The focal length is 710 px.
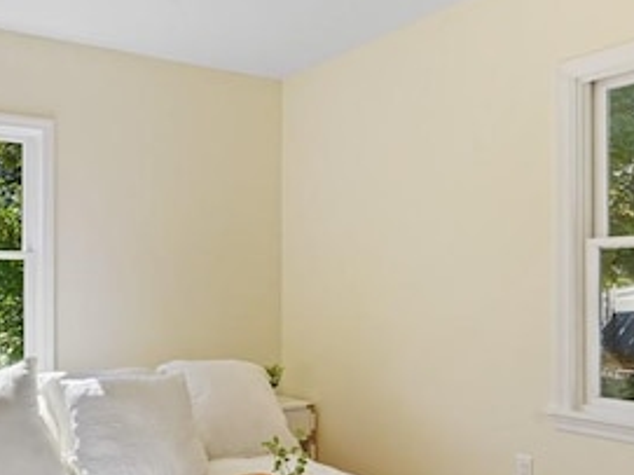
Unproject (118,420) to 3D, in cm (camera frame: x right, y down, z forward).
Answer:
(-79, 73, 269)

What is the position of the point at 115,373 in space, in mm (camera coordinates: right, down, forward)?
(-954, 640, 3203)

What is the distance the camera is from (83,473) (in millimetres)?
2561

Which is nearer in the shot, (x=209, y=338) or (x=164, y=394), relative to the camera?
(x=164, y=394)

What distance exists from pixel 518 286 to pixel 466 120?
80cm

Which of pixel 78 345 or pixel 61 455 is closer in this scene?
pixel 61 455

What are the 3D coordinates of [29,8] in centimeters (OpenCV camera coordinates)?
(-134, -106, 316)

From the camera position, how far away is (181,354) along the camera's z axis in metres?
3.98

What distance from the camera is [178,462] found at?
2.68 meters

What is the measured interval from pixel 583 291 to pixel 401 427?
1.15 meters

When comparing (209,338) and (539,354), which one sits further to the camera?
(209,338)

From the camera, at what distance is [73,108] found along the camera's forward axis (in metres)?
3.64

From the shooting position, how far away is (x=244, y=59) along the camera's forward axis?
408 centimetres

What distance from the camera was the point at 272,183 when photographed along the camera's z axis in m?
4.46

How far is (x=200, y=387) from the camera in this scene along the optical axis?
10.7 ft

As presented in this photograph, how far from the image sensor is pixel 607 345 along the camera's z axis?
2979 millimetres

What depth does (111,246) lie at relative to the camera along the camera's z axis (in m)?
3.73

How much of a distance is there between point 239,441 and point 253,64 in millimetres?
2191

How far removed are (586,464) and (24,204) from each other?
9.31 ft

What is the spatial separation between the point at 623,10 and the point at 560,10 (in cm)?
26

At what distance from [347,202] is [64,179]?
61.1 inches
